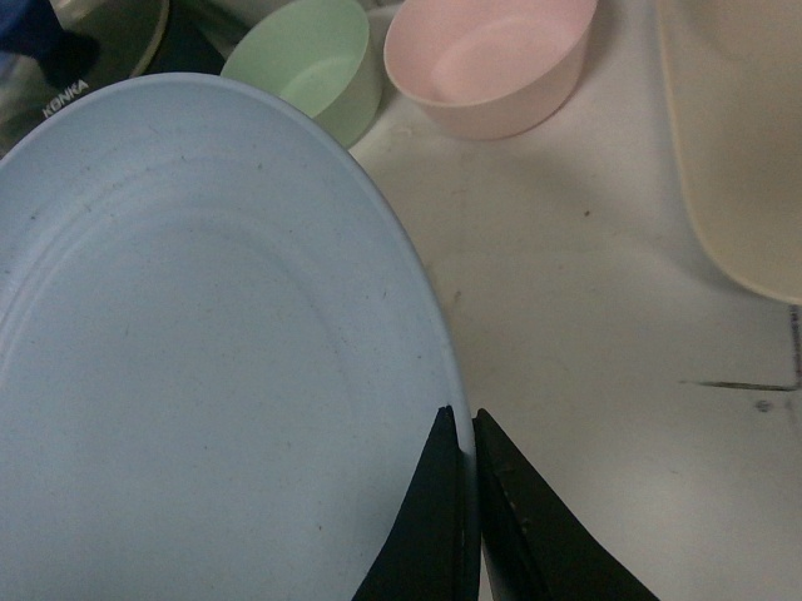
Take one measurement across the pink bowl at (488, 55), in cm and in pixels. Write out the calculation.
Real size ~ 10.4 cm
Edge pixels: (386, 70), (580, 70)
Apparent size = 580 - 386 = 194 px
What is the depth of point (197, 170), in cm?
15.2
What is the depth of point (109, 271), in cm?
16.5
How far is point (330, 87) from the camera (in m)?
0.350
